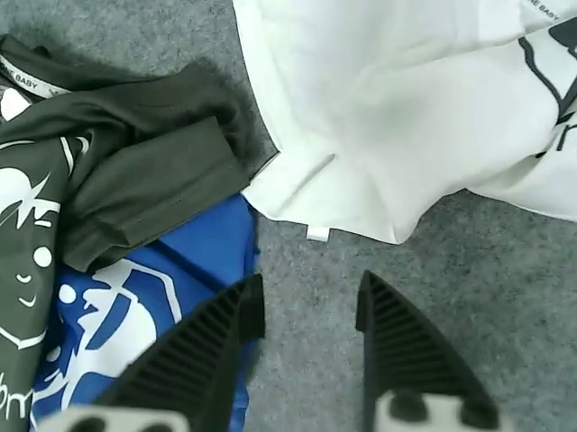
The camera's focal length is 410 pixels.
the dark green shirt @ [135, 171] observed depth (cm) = 22.9
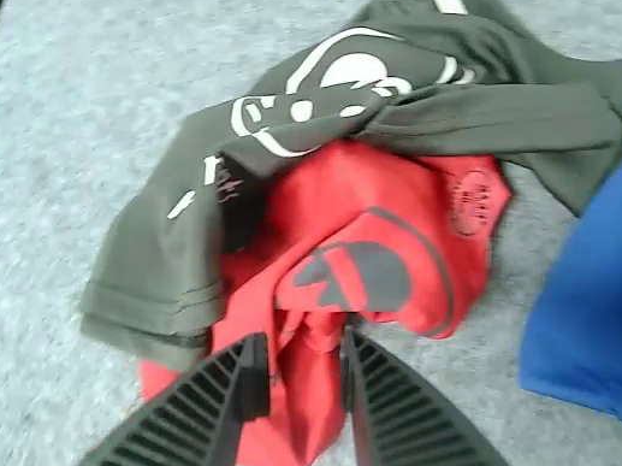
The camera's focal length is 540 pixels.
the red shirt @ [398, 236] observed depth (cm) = 23.7
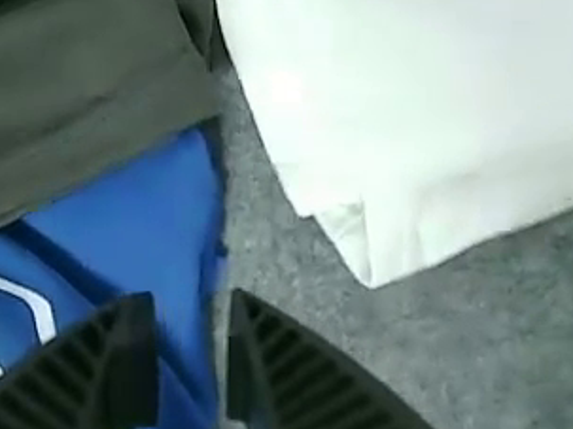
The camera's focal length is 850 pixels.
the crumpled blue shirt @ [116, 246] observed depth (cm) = 23.4
